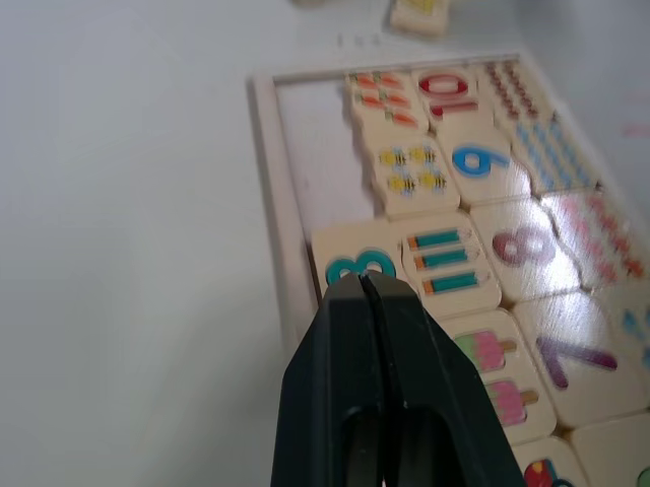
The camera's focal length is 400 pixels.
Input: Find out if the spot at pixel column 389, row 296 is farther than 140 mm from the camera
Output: No
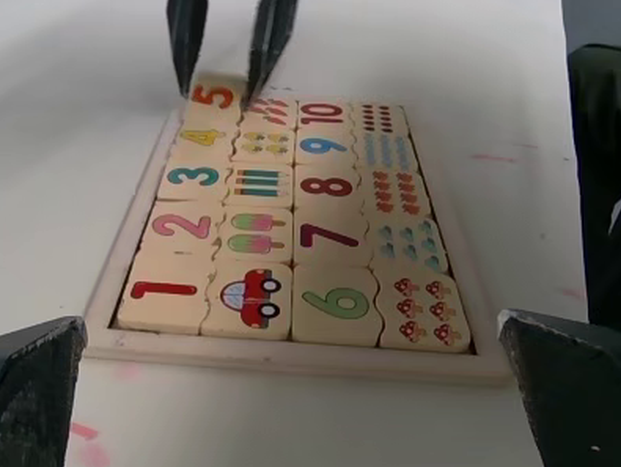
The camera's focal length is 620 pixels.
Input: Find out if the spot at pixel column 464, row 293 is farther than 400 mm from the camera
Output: No
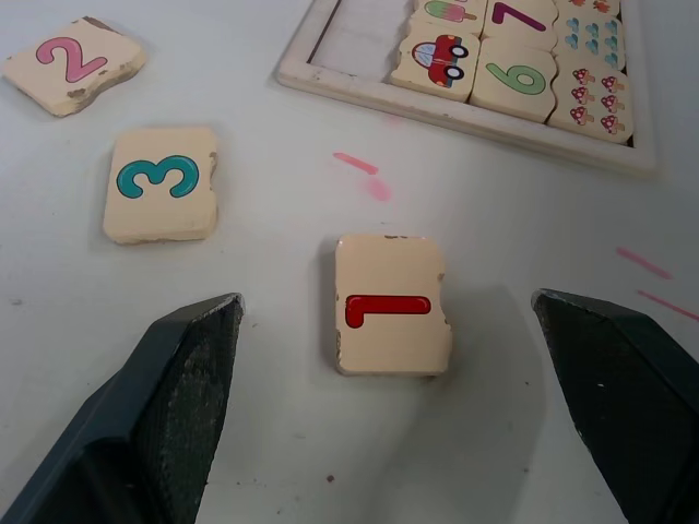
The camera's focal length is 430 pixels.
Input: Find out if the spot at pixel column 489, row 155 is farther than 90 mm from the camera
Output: Yes
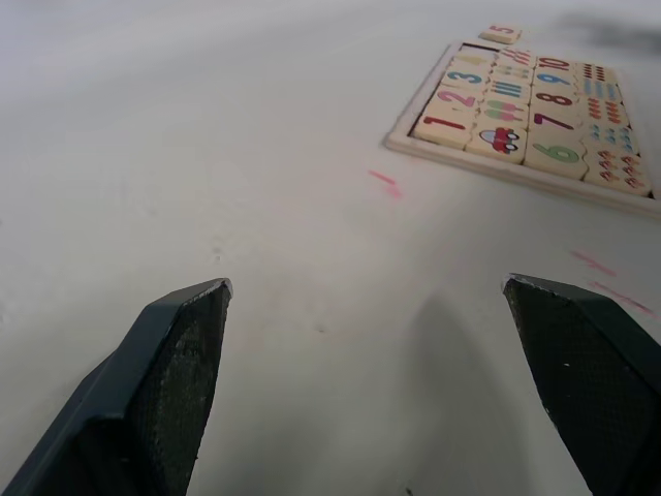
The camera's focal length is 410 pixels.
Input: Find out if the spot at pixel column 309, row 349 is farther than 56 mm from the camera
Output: Yes
